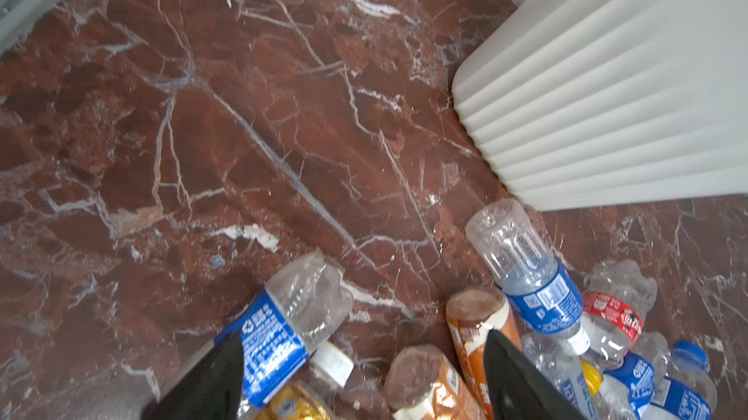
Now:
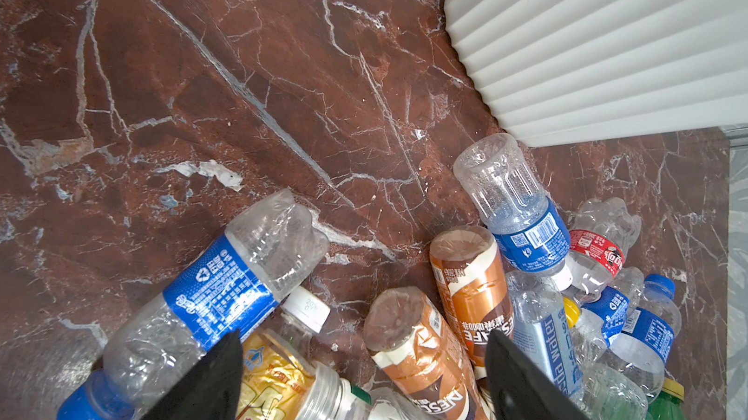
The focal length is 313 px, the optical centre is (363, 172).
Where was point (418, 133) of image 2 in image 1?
[432, 198]
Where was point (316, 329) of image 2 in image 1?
[341, 384]
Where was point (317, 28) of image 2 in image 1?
[344, 111]
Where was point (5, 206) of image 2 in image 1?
[92, 264]
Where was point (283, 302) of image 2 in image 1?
[312, 356]
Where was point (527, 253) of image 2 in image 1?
[540, 314]
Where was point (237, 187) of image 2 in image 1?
[273, 248]
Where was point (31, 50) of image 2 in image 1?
[125, 138]
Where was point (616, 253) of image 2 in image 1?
[633, 316]
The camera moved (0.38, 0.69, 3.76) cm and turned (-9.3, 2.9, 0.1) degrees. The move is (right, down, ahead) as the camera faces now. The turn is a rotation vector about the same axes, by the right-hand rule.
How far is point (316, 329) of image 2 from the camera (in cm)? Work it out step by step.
In image 1: (341, 384)
Lens distortion: small, but non-square pixels can throw off triangulation
Depth ~ 21.3 cm
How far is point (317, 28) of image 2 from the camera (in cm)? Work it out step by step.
In image 1: (344, 111)
Lens distortion: small, but non-square pixels can throw off triangulation
Depth ~ 27.6 cm
